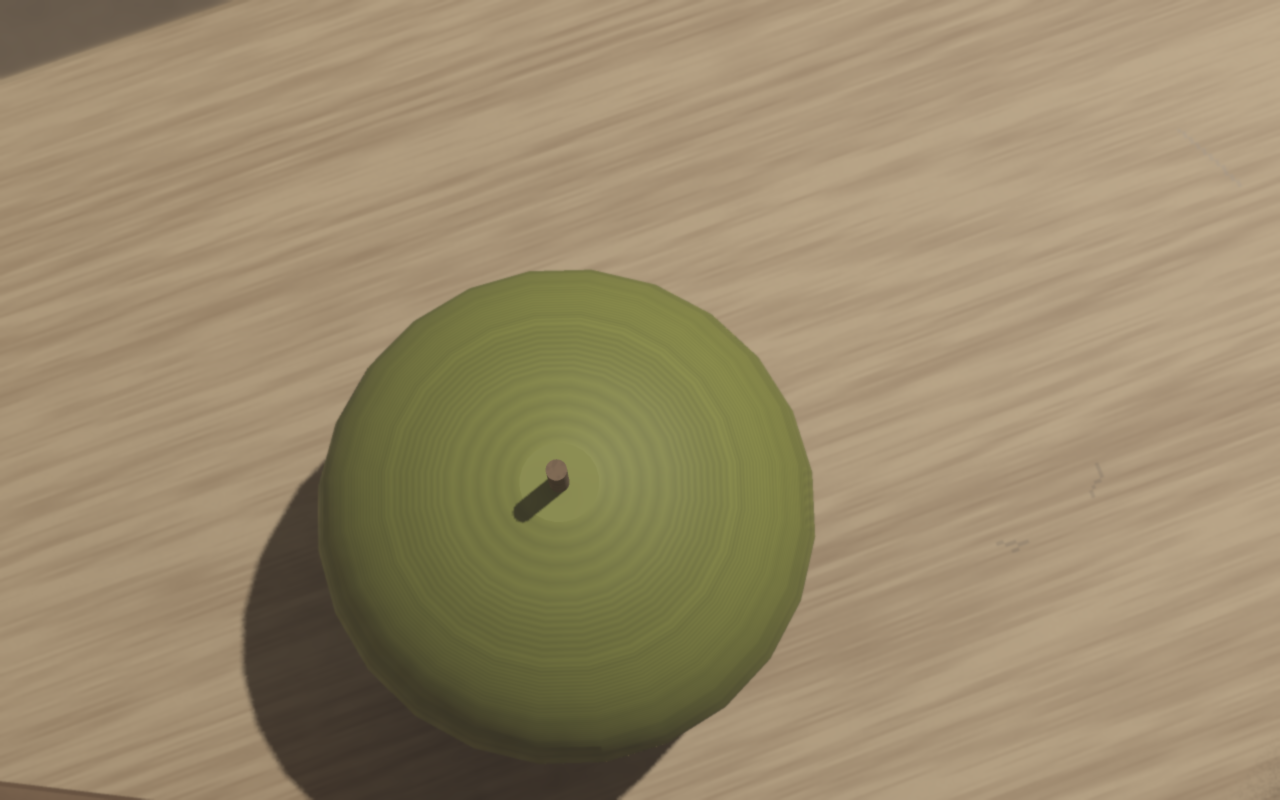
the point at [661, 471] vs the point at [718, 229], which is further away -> point at [718, 229]
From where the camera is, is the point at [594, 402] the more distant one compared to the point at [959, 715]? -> Nope.
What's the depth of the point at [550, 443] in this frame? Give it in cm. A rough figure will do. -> 24
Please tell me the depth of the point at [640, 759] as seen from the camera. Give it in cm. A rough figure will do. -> 29
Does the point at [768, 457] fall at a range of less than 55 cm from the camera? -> Yep.
